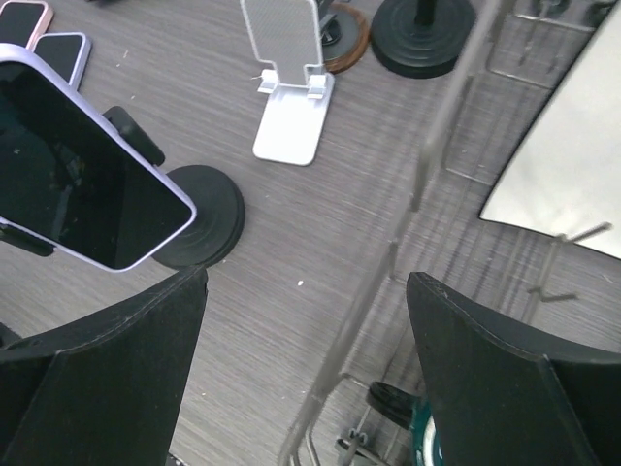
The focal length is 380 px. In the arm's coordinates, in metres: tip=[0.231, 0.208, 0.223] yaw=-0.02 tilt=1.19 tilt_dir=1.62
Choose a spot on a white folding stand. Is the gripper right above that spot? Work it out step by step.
White folding stand: pixel (283, 26)
Spot straight below the gripper: (348, 322)
Offset right in the picture ≈ -0.040 m
Offset up in the picture ≈ 0.235 m
Picture right, in the arm's axes = (cos(yaw), sin(yaw)) = (cos(-0.02), sin(-0.02)) = (1.000, -0.020)
Picture up, in the arm's axes = (-sin(yaw), cos(yaw)) = (0.020, 1.000)
Move = offset right × picture right + offset up × picture up = -0.040 × (1.000, -0.020) + 0.235 × (0.020, 1.000) = (-0.035, 0.236) m
Goal = tip + move = (0.231, 0.208) + (-0.035, 0.236) = (0.196, 0.444) m
Distance to move = √((-0.035)² + 0.236²) = 0.239 m
Lined up (within 0.02 m)? 0.239 ≥ 0.02, so no
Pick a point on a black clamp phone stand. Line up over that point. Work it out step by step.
Black clamp phone stand: pixel (214, 232)
Spot straight below the gripper: (348, 322)
Offset right in the picture ≈ -0.126 m
Offset up in the picture ≈ 0.086 m
Picture right, in the arm's axes = (cos(yaw), sin(yaw)) = (cos(-0.02), sin(-0.02)) = (1.000, -0.020)
Picture up, in the arm's axes = (-sin(yaw), cos(yaw)) = (0.020, 1.000)
Move = offset right × picture right + offset up × picture up = -0.126 × (1.000, -0.020) + 0.086 × (0.020, 1.000) = (-0.124, 0.089) m
Goal = tip + move = (0.231, 0.208) + (-0.124, 0.089) = (0.107, 0.297) m
Distance to move = √((-0.124)² + 0.089²) = 0.153 m
Already lined up (within 0.02 m)? 0.153 ≥ 0.02, so no
